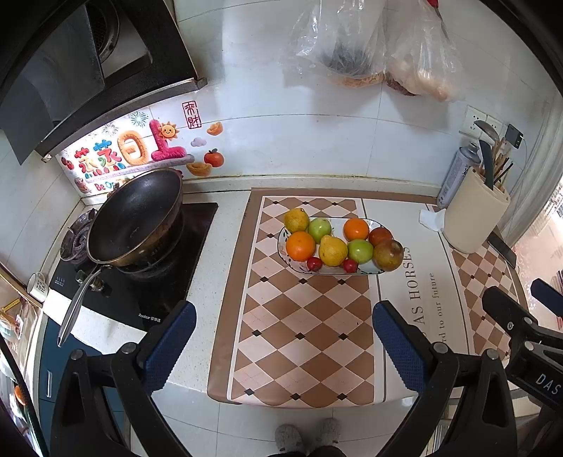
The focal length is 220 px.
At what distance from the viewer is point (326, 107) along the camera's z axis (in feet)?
1.432

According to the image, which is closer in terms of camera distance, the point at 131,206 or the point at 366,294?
the point at 366,294

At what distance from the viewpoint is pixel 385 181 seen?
0.582m

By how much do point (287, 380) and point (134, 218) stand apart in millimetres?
566

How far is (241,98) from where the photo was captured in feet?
1.409

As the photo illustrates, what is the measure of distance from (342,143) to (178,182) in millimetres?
427

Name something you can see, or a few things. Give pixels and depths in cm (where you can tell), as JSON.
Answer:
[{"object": "brownish pomegranate", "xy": [388, 255], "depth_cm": 38.1}, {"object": "black wok", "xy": [135, 220], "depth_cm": 51.2}, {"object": "white oval plate", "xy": [366, 271], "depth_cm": 43.2}, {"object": "yellow pear", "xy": [333, 250], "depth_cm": 41.9}, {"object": "cream utensil holder", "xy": [475, 218]}]

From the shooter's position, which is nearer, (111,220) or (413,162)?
(111,220)

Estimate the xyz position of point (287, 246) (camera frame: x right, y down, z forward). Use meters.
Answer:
(0.009, 0.017, 0.454)

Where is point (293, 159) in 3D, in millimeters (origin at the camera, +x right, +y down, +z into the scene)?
(29, -220, 567)

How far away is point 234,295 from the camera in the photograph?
1.446 feet

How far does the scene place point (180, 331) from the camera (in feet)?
0.294

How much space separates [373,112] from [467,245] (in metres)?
0.429

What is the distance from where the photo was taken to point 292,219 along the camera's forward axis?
0.467 meters

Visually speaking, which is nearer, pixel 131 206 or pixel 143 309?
pixel 143 309

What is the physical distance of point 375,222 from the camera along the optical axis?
0.501 m

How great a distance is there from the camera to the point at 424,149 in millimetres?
479

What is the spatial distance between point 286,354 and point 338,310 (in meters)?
0.135
